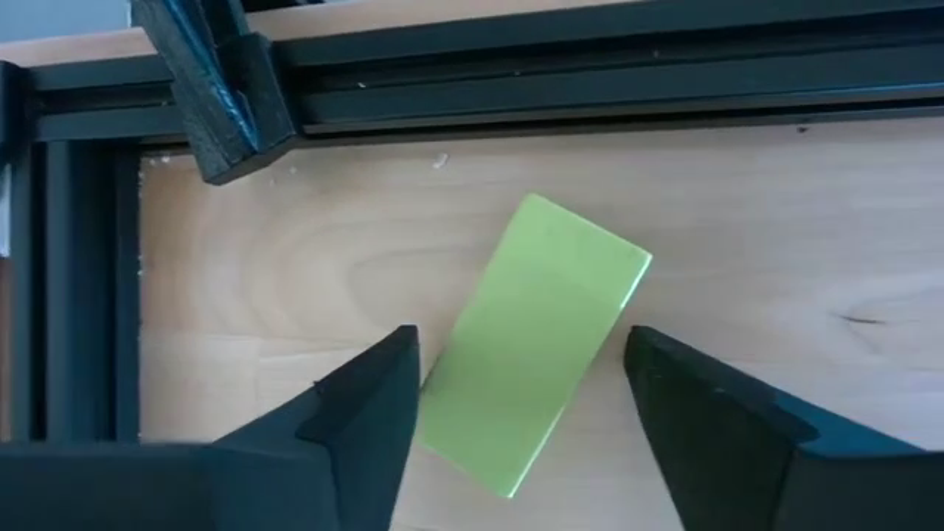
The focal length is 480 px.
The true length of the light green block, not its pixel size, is 5.7 cm.
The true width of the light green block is 2.7 cm.
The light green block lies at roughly 9.3 cm from the camera.
